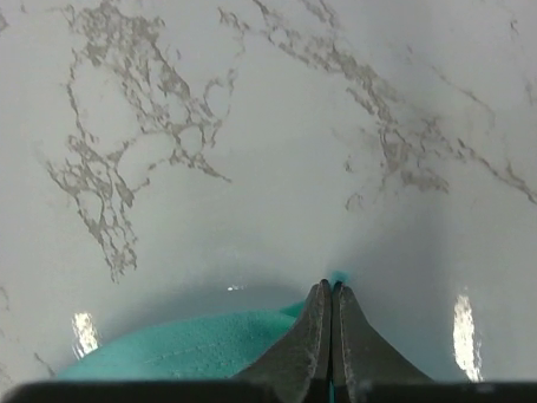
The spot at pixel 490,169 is 0 inches above the table.
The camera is 6 inches above the table.
